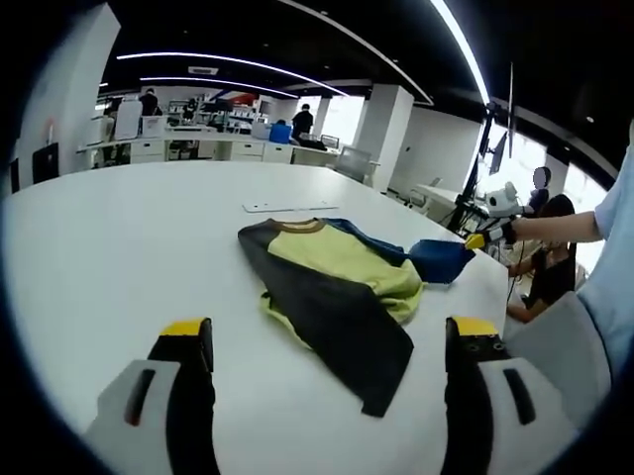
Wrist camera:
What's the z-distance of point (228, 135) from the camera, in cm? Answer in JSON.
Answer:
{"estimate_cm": 242.7}
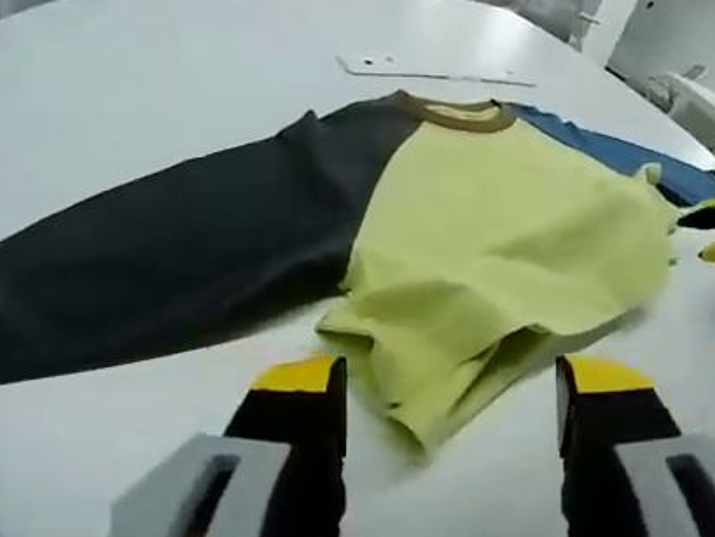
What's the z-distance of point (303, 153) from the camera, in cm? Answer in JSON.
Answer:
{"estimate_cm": 24.2}
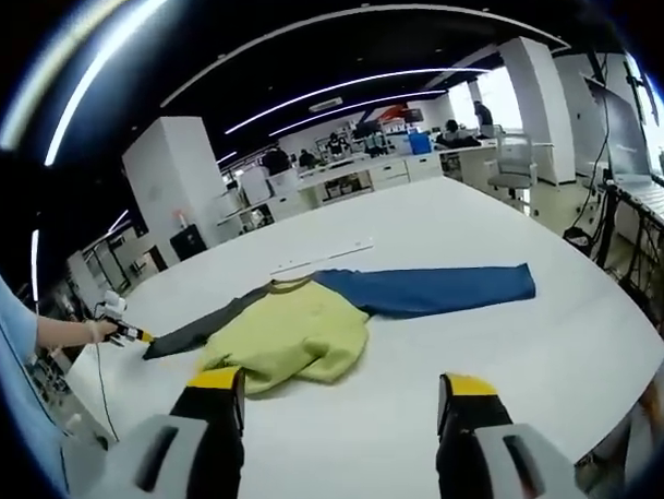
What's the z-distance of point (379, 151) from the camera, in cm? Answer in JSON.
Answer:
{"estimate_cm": 535.5}
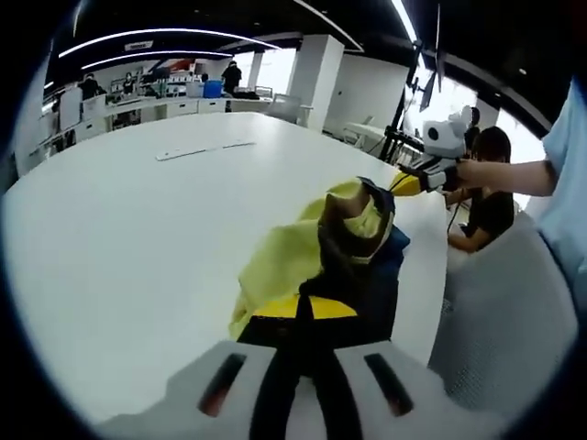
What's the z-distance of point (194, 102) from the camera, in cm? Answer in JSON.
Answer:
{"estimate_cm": 172.1}
